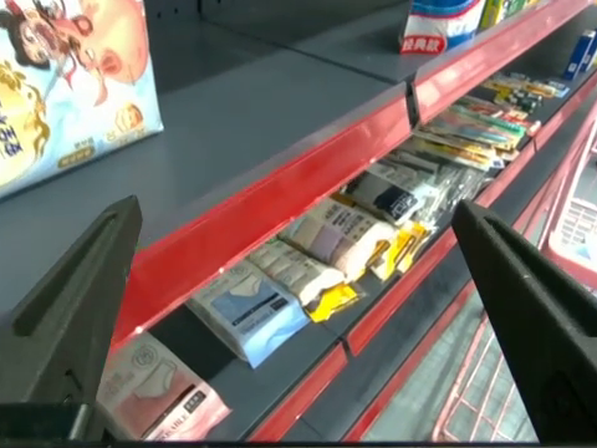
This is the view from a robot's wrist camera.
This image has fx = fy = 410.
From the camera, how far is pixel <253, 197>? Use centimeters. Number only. 26.6
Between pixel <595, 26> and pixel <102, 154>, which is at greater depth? pixel <595, 26>
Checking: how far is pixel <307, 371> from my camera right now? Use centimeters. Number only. 62.5
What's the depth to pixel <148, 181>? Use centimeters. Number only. 25.5
